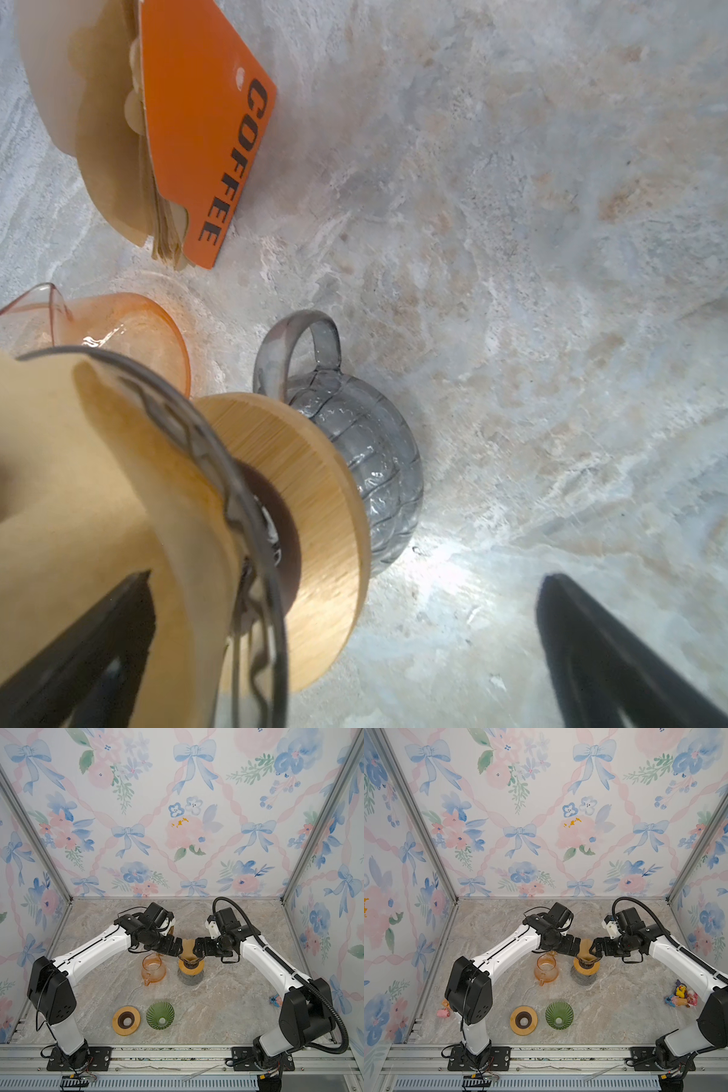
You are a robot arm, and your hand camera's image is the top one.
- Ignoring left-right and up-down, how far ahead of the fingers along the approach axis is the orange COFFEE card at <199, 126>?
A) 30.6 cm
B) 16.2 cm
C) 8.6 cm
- B)
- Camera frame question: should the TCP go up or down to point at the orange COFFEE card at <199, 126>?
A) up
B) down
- A)
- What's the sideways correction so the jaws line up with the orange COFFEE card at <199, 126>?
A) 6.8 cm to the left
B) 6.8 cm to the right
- A)
